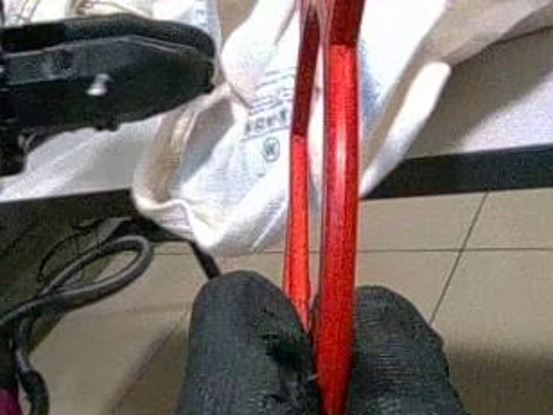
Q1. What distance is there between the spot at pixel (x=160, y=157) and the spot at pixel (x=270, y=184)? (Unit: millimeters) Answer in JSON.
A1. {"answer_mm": 70}

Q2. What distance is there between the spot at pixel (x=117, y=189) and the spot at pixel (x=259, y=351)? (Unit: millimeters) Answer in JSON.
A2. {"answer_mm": 264}

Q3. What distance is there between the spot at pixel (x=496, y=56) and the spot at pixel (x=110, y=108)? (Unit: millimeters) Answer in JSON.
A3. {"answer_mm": 147}

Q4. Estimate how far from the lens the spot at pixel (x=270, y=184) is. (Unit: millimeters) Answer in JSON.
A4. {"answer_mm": 225}

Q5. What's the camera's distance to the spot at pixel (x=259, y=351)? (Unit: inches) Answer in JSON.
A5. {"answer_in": 2.8}

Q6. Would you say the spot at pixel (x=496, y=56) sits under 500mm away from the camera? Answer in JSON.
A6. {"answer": true}

